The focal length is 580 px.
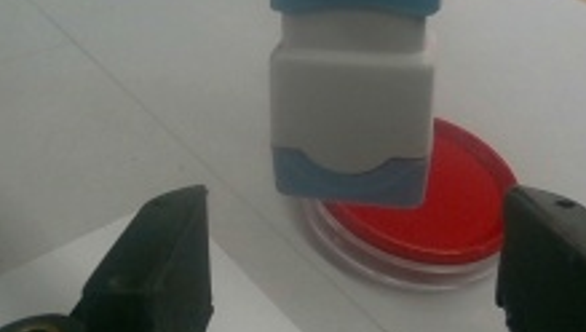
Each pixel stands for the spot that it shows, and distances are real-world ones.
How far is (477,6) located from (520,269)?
0.945ft

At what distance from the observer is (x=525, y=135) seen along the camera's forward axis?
0.259 m

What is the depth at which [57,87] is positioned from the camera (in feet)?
0.779

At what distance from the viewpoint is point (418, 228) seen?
0.188 m

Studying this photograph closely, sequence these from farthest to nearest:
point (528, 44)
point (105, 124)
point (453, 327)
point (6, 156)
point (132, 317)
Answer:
point (528, 44), point (105, 124), point (6, 156), point (453, 327), point (132, 317)

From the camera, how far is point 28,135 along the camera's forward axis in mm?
214

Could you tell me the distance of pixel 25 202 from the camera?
190 millimetres

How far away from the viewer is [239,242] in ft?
0.624

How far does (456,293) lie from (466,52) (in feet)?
0.534

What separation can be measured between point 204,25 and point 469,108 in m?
0.133

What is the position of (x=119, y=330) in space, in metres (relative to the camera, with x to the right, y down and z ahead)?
(-0.021, 0.020, 0.070)

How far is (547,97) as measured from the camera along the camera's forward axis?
285mm

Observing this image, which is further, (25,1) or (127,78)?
(25,1)

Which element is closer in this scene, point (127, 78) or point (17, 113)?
point (17, 113)

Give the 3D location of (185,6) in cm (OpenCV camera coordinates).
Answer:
(-5.4, -8.0, 29.9)

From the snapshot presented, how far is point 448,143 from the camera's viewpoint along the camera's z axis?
224mm

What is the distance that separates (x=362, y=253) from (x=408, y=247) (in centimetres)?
1.5

